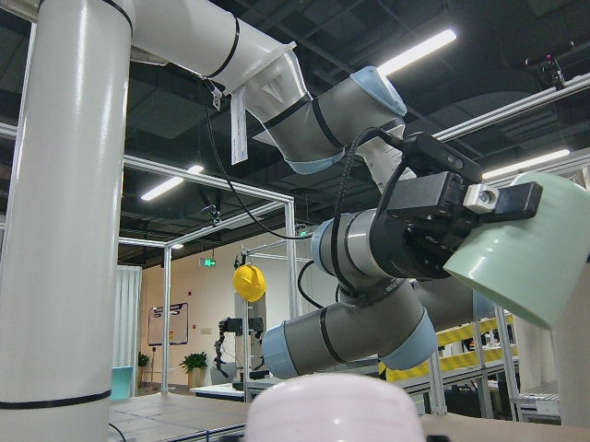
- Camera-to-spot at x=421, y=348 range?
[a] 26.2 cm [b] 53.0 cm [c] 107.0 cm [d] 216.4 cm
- b
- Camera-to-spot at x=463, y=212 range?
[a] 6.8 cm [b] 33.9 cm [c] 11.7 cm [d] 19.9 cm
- b
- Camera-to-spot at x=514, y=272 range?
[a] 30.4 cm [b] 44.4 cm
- a
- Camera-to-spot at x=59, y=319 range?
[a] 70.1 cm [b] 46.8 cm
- b
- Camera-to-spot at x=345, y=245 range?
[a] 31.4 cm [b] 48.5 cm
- b
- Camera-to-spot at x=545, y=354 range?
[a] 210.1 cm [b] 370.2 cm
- a
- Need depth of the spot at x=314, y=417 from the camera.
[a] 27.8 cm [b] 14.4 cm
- b
